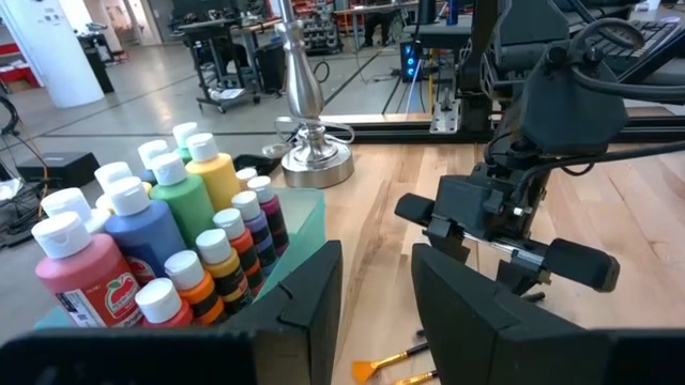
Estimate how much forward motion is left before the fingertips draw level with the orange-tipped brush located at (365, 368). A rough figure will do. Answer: 13cm
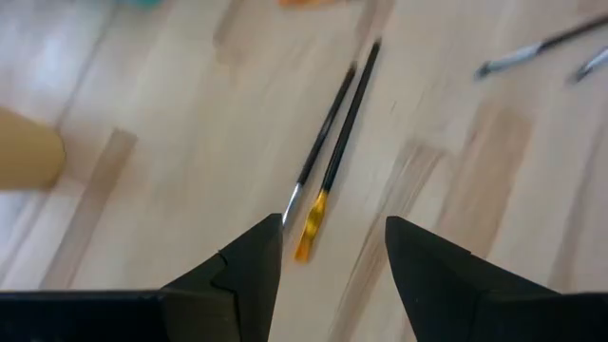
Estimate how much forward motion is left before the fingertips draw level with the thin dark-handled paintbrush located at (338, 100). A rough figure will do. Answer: 15cm
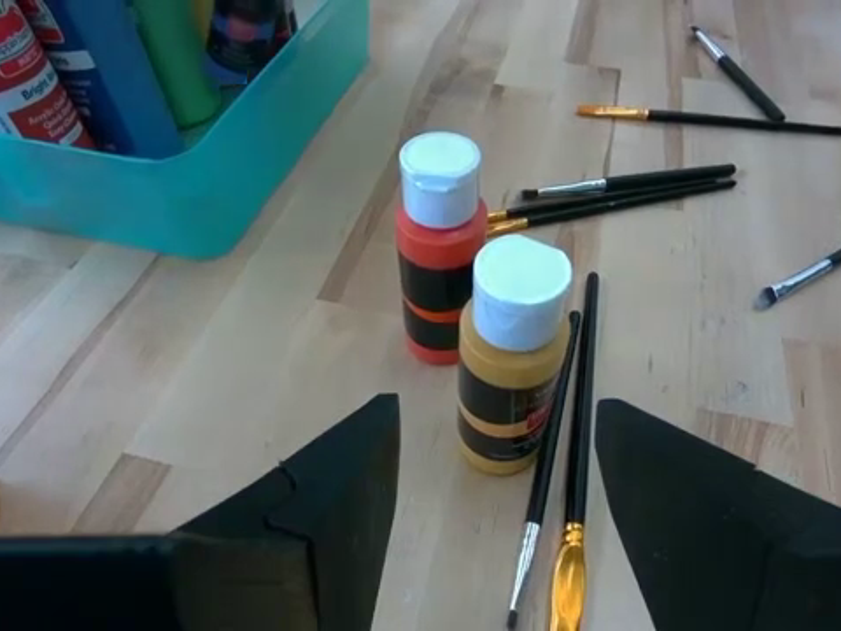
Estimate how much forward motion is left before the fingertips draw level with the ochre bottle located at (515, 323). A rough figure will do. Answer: 5cm
